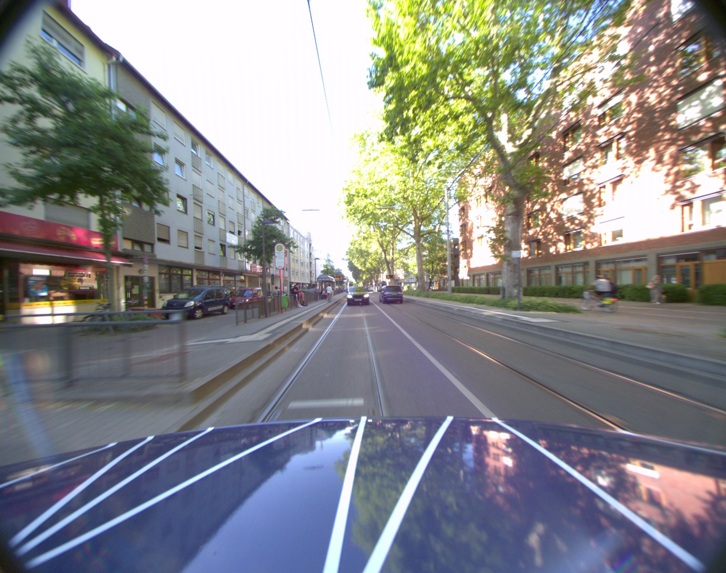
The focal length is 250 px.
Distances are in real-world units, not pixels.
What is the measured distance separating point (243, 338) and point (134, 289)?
13.5 metres

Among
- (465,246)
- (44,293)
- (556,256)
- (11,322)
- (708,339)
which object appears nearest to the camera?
(708,339)

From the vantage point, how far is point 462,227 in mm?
45872

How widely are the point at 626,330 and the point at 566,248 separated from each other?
20.3m

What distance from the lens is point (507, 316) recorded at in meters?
10.7

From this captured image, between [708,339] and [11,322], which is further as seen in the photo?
[11,322]

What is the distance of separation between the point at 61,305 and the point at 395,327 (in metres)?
15.3

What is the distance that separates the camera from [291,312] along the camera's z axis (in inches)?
597

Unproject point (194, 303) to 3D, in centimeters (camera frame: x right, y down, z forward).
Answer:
(-914, 77, 1369)

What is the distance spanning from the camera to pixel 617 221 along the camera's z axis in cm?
1863

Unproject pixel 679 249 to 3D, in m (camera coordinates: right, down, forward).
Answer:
(18.79, -2.36, 15.20)

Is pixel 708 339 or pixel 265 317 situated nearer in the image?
pixel 708 339

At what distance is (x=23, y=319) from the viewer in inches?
410

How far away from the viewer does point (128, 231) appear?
1527 centimetres

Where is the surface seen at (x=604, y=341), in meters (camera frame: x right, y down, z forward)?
(5.51, 1.19, 5.84)

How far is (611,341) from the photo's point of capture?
18.7ft

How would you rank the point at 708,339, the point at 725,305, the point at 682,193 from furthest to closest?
the point at 682,193 > the point at 725,305 > the point at 708,339

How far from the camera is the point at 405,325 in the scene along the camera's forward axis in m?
11.0

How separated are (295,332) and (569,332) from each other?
7.89m

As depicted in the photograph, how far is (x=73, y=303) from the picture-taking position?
40.2ft

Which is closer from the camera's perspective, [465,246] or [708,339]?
[708,339]

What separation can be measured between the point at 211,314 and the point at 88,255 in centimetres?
594

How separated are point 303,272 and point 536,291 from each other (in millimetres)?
50197
